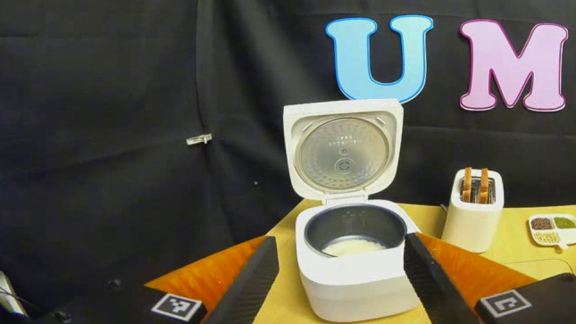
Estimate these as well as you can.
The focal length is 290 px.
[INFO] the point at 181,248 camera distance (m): 1.060
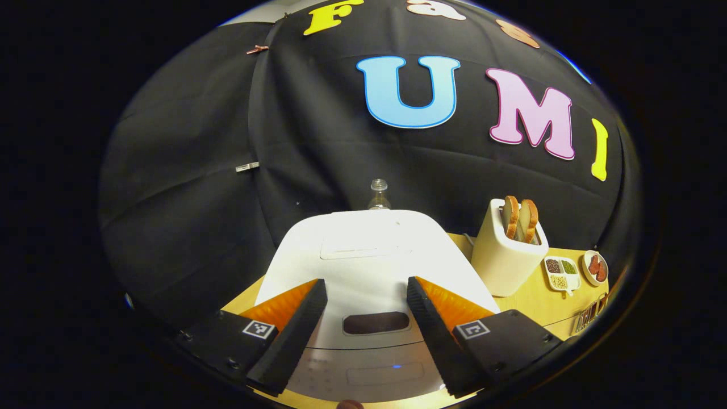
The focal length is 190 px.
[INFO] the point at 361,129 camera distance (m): 0.533
